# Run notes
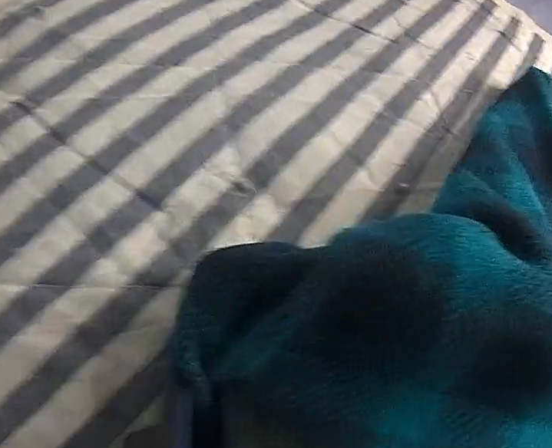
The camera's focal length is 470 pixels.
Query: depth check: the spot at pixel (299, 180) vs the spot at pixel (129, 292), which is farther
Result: spot at pixel (299, 180)
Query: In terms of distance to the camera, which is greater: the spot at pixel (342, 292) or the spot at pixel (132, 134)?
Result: spot at pixel (132, 134)
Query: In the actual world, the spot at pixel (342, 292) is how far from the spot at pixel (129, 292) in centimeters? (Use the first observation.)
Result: 6.6
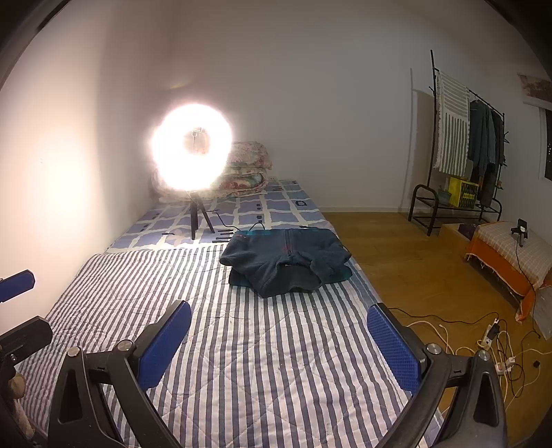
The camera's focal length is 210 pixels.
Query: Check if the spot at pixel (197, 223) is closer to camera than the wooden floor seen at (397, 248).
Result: Yep.
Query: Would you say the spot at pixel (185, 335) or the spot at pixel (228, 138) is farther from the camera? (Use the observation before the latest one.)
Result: spot at pixel (228, 138)
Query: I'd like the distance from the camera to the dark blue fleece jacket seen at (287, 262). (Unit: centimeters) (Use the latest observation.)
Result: 50.5
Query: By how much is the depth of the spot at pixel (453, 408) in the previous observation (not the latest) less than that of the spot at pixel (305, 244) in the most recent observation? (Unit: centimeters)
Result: 45.5
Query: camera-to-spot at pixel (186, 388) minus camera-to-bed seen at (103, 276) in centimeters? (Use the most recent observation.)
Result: -25.8
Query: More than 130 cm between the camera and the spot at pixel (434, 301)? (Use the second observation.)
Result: Nope.
